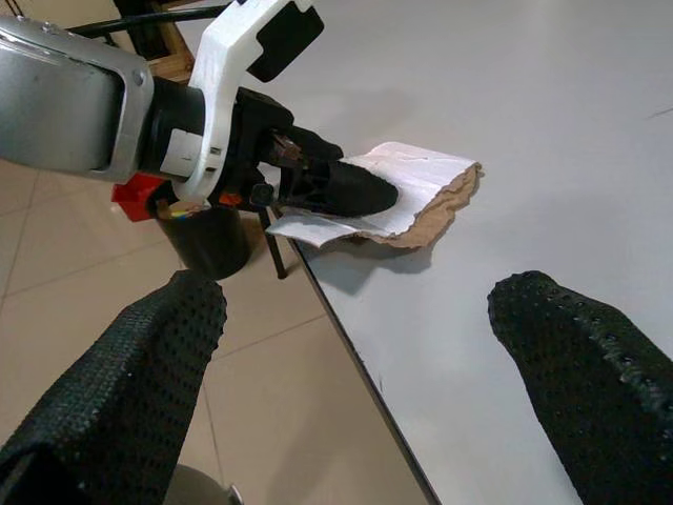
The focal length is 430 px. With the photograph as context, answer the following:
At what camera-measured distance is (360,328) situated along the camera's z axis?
18.6cm

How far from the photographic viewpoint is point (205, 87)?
0.197m

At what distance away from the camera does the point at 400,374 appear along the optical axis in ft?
0.548

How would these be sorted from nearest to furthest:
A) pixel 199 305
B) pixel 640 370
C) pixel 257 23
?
pixel 640 370, pixel 199 305, pixel 257 23

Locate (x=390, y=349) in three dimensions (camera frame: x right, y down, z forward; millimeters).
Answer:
(22, 43, 176)

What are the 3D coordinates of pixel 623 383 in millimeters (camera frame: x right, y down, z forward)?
(41, 20, 61)

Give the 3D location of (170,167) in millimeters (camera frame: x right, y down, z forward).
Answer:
(-77, -37, 197)

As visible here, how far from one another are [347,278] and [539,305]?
0.131 meters

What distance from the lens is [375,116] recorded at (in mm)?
320

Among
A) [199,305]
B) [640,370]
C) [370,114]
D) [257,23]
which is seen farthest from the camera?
[370,114]

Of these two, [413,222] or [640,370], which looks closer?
[640,370]

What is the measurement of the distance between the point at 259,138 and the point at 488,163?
136mm

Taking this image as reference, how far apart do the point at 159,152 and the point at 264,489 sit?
762 mm

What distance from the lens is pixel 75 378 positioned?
2.44 inches

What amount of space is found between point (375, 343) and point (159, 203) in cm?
104.2

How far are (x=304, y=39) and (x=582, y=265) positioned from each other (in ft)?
0.540

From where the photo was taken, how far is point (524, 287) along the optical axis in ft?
0.294

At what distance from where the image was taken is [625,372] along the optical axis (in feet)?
0.201

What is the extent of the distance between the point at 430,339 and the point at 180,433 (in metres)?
0.118

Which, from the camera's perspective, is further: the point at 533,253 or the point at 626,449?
the point at 533,253

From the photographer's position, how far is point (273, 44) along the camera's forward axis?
193 millimetres

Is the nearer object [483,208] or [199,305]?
[199,305]

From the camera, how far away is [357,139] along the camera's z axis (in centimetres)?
30.0
